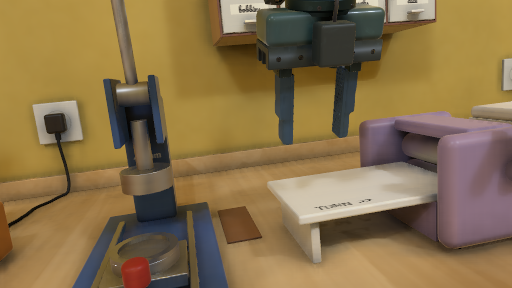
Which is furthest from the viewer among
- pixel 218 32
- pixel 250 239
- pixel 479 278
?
pixel 218 32

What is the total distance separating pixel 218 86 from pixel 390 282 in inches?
22.64

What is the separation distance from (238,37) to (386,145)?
33.7 cm

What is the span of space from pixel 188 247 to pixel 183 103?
45.9cm

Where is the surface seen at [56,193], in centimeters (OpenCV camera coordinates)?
(-42.2, 10.5, 75.1)

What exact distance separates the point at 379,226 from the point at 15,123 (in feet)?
2.363

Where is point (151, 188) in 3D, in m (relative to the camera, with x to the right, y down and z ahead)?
(-0.123, 0.052, 0.417)

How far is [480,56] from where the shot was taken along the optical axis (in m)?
0.930

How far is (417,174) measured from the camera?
455mm

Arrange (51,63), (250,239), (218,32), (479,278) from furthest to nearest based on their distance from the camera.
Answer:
(51,63)
(218,32)
(250,239)
(479,278)

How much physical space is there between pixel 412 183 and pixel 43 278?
440mm

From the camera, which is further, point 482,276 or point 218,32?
point 218,32

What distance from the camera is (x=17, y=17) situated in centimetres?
69.9

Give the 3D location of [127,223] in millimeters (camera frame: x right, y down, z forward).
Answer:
(-182, 113, 503)

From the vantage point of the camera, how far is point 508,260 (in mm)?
351

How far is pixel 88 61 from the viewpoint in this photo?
737 mm

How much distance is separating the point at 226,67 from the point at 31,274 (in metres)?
0.539

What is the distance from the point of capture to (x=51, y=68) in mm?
725

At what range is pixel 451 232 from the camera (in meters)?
0.366

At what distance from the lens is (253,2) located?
2.099ft

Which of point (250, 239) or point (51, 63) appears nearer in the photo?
point (250, 239)

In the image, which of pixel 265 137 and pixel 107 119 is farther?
pixel 265 137

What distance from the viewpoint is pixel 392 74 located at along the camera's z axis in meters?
0.886
